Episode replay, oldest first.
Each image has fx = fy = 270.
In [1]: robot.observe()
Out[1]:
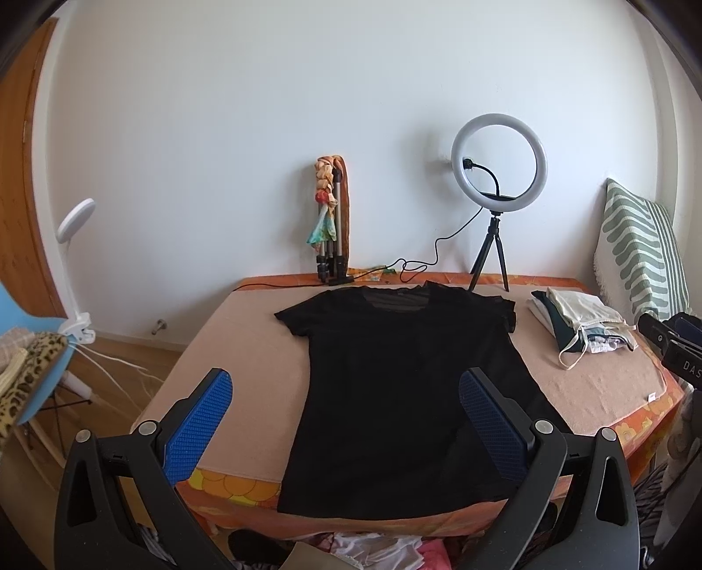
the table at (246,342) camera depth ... 52 cm
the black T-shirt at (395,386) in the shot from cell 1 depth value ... 39 cm
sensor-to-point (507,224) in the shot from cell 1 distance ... 70 cm
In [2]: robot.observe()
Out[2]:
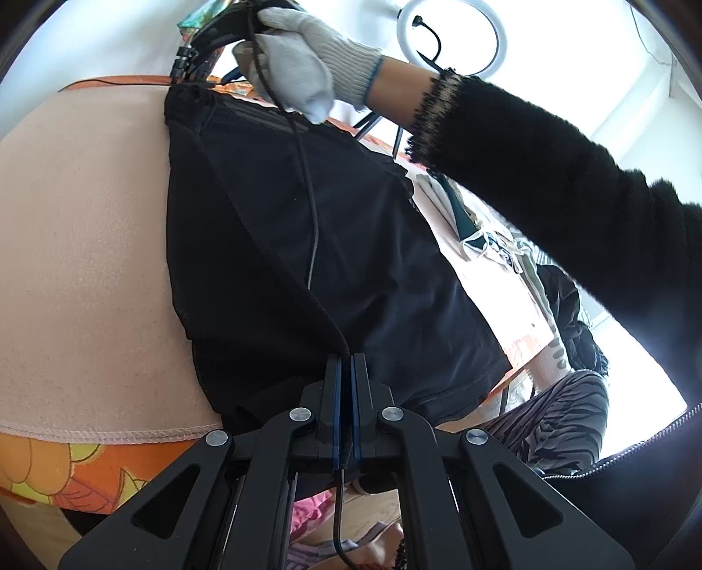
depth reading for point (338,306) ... 20 cm
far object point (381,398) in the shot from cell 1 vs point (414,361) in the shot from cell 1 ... Point (414,361) in the shot from cell 1
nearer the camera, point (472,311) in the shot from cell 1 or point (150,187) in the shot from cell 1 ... Point (472,311) in the shot from cell 1
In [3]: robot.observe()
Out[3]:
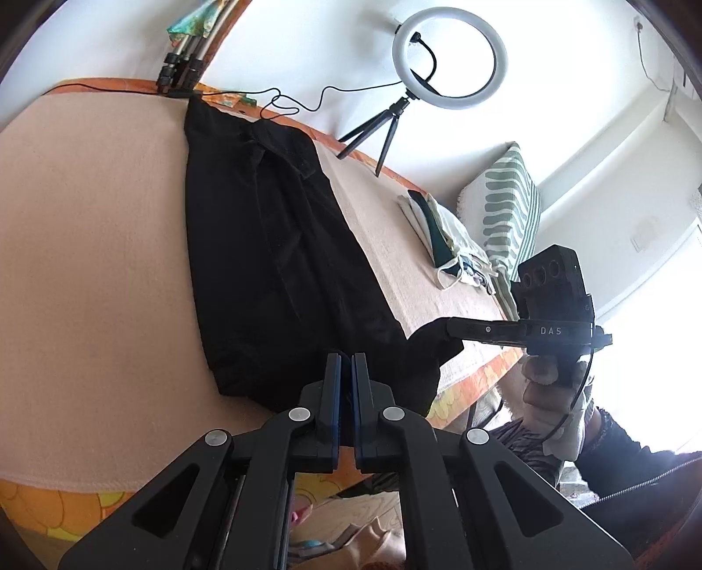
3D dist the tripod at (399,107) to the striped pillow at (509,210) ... 58 cm
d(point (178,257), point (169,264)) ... 1 cm
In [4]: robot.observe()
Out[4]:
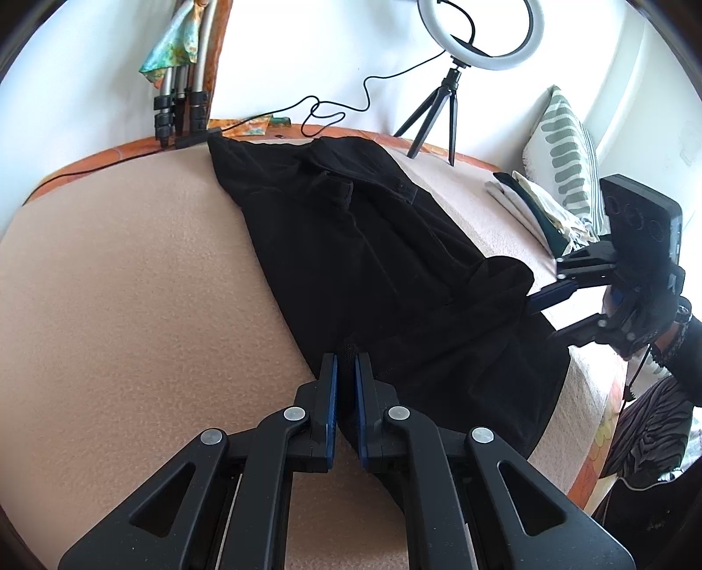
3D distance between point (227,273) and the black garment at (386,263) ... 12 cm
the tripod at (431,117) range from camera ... 39 cm
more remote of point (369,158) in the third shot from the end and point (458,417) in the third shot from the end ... Point (369,158) in the third shot from the end
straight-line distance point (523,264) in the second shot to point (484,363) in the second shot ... 69 cm
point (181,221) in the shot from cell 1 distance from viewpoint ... 73 cm
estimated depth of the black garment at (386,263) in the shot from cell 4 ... 20 cm
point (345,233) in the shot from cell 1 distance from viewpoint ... 70 cm
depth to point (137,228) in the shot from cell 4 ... 17 cm
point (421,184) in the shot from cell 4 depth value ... 35 cm
